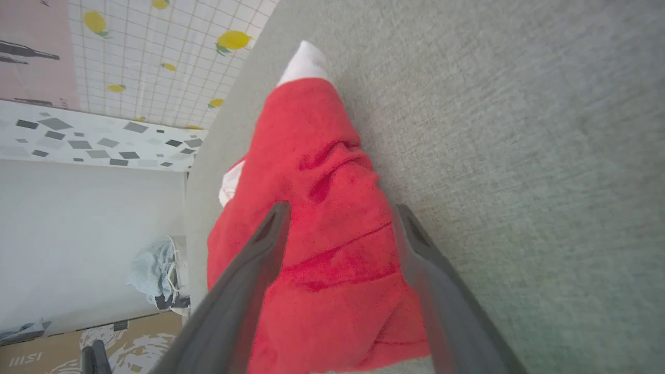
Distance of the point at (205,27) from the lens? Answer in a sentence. Along the camera's viewing axis, the point at (205,27) is 0.76 m out.
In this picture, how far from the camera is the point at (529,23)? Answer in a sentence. Seen from the camera, the point at (529,23) lies at a depth of 0.09 m.
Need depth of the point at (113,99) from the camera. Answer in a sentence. Measured from the camera, the point at (113,99) is 0.94 m away.
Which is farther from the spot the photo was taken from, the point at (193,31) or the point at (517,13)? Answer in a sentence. Of the point at (193,31) and the point at (517,13), the camera is farther from the point at (193,31).
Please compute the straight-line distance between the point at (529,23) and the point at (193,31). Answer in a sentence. The Euclidean distance from the point at (529,23) to the point at (193,31) measures 0.93 m.
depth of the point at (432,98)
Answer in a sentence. The distance from the camera to the point at (432,98) comes out to 0.11 m.
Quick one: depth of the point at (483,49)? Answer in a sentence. In this image, the depth of the point at (483,49) is roughly 0.10 m.
